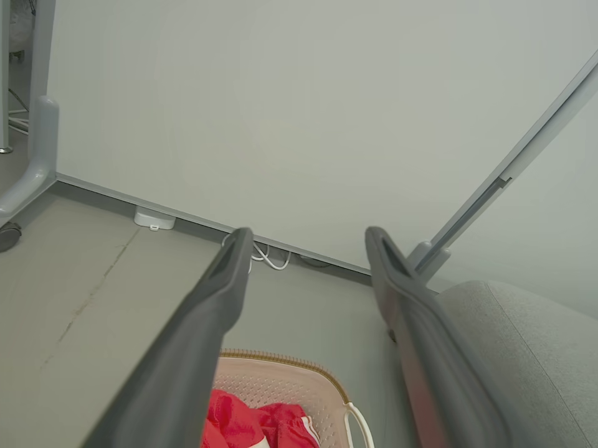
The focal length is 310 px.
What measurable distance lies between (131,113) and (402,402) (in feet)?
2.831

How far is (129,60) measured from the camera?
21.87 inches

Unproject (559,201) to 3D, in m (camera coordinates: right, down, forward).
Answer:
(0.725, -0.061, 0.781)

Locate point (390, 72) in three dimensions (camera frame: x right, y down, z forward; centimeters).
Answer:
(18.2, -30.3, 58.2)

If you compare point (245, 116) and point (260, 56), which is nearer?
point (260, 56)

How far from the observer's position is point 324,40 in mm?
545

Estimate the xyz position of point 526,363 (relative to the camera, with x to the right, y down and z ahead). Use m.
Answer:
(0.361, 0.222, 0.454)

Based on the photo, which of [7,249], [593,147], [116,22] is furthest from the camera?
[593,147]

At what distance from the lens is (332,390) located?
1.608 ft

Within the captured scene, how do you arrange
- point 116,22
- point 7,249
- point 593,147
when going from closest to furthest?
point 116,22
point 7,249
point 593,147

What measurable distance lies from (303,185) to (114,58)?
0.442 m

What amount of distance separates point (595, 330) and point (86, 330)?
986mm

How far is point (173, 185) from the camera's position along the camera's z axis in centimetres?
71.5

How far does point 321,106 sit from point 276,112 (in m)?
0.093

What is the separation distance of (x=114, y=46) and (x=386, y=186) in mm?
623

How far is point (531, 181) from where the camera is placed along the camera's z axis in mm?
746

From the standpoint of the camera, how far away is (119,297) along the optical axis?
61.3cm

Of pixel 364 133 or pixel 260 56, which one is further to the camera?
pixel 364 133

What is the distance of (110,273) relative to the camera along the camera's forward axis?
0.643 metres

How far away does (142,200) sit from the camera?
2.408ft

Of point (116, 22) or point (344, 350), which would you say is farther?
point (344, 350)

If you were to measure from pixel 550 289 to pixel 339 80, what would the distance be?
1034 millimetres

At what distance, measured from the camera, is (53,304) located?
552 mm
